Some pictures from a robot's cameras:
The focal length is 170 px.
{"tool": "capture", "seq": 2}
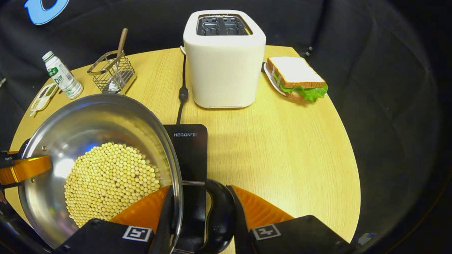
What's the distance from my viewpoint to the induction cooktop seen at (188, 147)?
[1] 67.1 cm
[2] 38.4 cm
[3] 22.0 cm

[3] 22.0 cm

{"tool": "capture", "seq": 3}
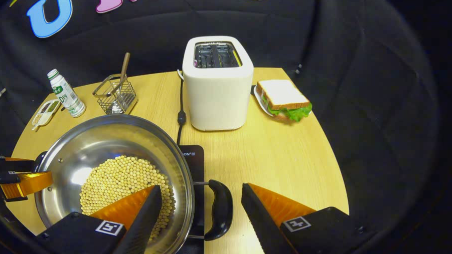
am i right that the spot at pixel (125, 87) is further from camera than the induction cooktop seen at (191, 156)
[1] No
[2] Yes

[2] Yes

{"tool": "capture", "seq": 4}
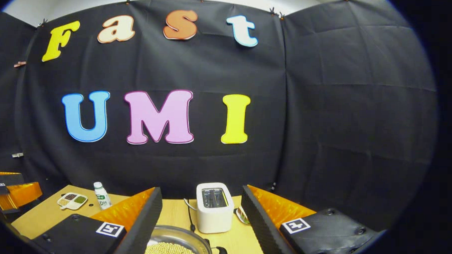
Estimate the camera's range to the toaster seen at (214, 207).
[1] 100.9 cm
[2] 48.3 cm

[2] 48.3 cm

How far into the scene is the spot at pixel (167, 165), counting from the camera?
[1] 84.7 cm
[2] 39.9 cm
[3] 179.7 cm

[1] 84.7 cm

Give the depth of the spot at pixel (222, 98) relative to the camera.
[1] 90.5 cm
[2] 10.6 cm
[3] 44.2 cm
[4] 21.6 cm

[1] 90.5 cm

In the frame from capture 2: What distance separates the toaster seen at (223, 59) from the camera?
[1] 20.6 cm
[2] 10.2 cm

[1] 20.6 cm

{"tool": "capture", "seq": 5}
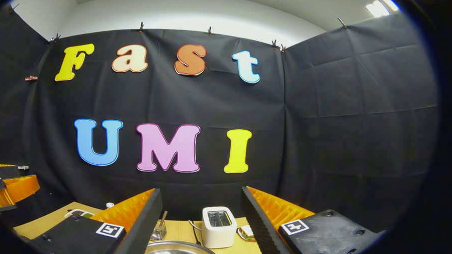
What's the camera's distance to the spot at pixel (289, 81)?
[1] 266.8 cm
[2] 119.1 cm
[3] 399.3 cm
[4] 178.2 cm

[2] 119.1 cm

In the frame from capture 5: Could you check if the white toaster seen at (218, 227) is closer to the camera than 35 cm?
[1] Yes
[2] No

[2] No

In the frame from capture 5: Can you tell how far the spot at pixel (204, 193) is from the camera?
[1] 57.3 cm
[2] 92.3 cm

[2] 92.3 cm

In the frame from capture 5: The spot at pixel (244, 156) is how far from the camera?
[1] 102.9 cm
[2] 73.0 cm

[1] 102.9 cm

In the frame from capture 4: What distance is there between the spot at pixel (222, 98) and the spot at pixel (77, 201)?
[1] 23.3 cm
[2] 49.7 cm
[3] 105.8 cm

[3] 105.8 cm

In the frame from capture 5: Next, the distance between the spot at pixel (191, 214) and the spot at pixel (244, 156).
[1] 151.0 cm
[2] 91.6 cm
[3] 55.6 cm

[3] 55.6 cm

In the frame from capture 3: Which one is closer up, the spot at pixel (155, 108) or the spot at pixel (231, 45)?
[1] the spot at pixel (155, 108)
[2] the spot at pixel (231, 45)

[2] the spot at pixel (231, 45)

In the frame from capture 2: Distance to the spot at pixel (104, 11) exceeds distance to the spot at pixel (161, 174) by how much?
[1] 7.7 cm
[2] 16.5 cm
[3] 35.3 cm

[2] 16.5 cm

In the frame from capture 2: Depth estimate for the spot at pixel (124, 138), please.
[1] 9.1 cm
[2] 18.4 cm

[2] 18.4 cm

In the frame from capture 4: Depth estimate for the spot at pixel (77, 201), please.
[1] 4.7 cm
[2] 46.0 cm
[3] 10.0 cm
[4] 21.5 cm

[2] 46.0 cm

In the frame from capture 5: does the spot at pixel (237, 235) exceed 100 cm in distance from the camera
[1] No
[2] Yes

[1] No

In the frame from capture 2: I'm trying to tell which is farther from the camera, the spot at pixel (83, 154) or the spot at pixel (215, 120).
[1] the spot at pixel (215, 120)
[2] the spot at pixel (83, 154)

[1] the spot at pixel (215, 120)

